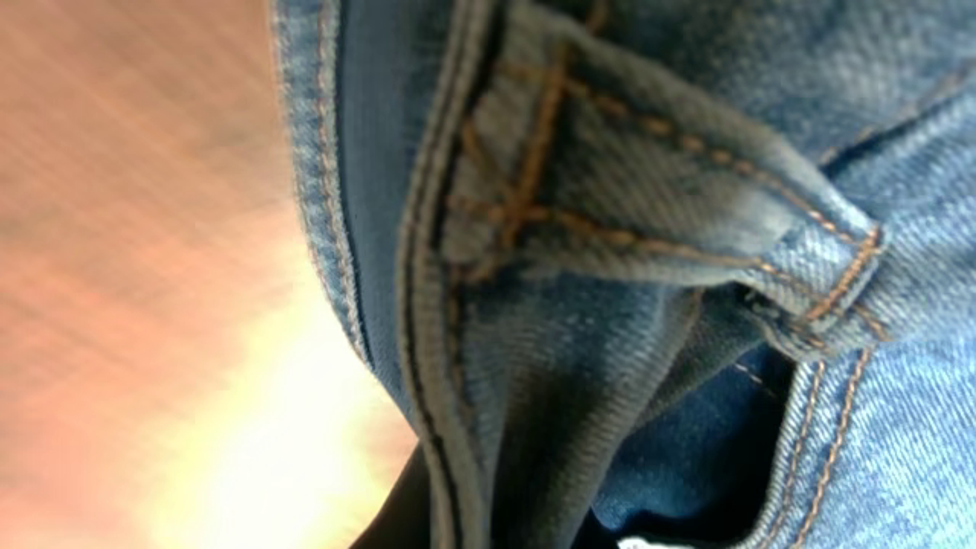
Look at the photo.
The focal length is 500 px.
How far should you strafe to line up with the jeans @ x=638, y=191, in millimetres?
Right: 19 millimeters.

Does pointing the jaws straight at the jeans @ x=638, y=191 require an upward or a downward shift in the gripper camera image?
A: up B: down
A

